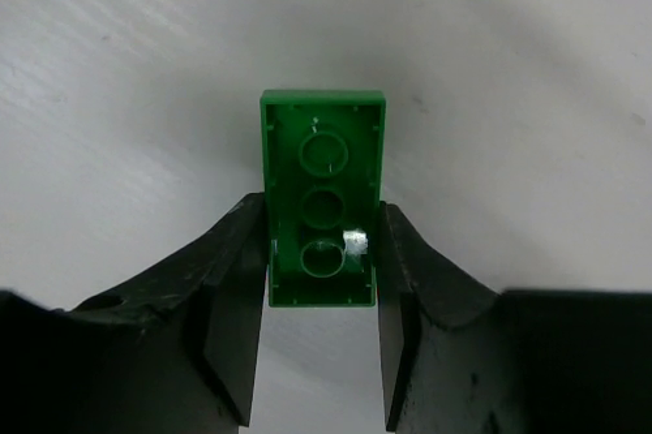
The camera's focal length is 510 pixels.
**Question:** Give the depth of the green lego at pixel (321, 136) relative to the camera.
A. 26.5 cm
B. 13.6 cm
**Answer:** B

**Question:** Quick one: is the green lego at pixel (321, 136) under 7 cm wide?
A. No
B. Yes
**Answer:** B

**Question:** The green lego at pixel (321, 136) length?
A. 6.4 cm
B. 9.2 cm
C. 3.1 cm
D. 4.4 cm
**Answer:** A

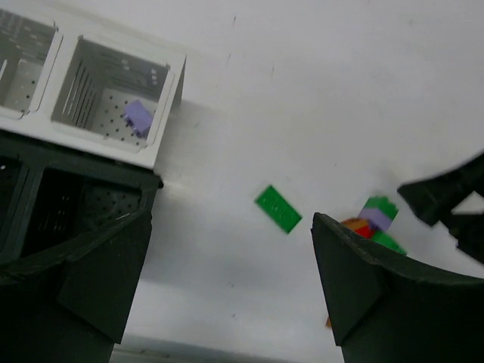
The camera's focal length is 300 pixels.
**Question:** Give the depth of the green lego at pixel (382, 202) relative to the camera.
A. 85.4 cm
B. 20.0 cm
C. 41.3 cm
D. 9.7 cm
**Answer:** C

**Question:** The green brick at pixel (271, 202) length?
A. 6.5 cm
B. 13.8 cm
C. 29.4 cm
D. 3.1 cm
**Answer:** A

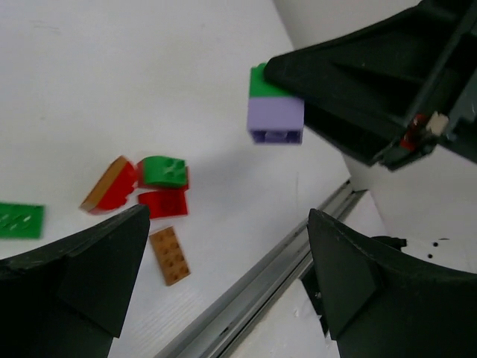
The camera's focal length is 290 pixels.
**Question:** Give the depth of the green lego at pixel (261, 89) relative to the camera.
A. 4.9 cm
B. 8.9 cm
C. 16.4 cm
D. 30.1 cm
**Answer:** C

